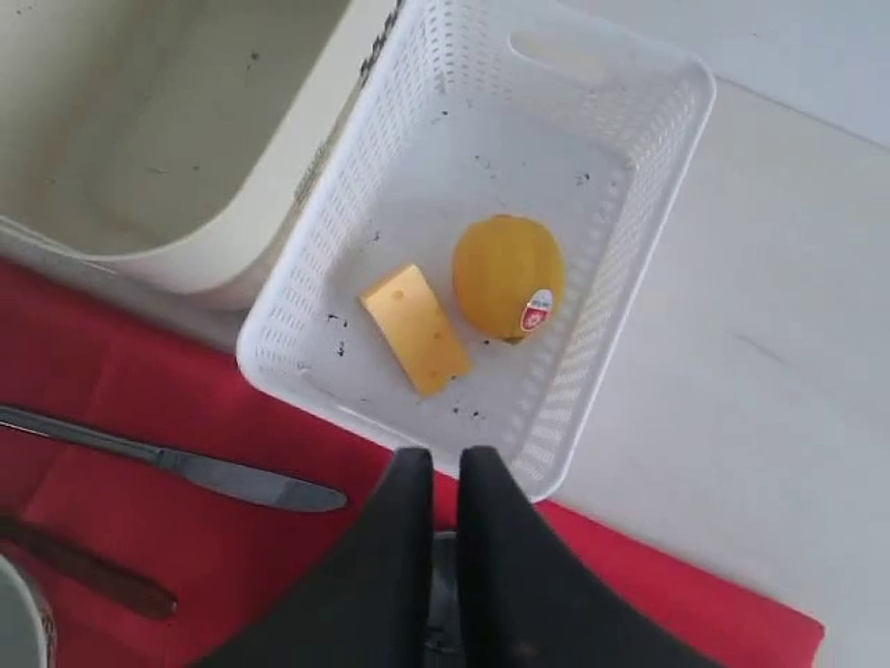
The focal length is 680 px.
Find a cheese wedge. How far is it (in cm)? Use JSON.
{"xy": [413, 330], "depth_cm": 35.0}
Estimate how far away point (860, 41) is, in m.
0.335
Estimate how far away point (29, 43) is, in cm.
34.3
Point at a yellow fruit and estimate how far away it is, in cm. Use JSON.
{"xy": [508, 276], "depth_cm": 32.8}
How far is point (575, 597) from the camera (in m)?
0.073
